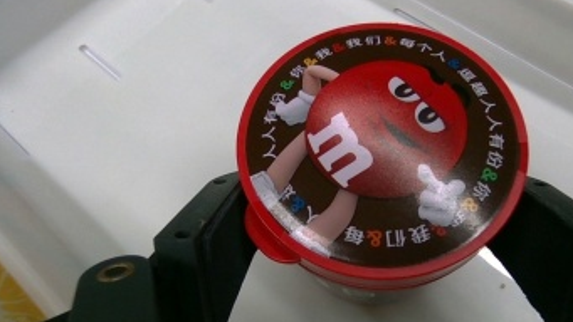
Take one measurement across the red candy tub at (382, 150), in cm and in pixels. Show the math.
Real size ≈ 6.0 cm
Edge pixels: (237, 156), (526, 156)
Size in pixels = 526 − 237 = 289 px
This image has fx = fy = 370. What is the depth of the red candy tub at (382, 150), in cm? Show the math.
Depth = focal length × real size / size in pixels = 370 × 6.0 / 289 = 7.7 cm
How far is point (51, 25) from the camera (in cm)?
19.1
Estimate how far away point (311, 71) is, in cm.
8.3
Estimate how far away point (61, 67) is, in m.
0.185
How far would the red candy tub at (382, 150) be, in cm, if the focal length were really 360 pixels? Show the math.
Depth = focal length × real size / size in pixels = 360 × 6.0 / 289 = 7.5 cm
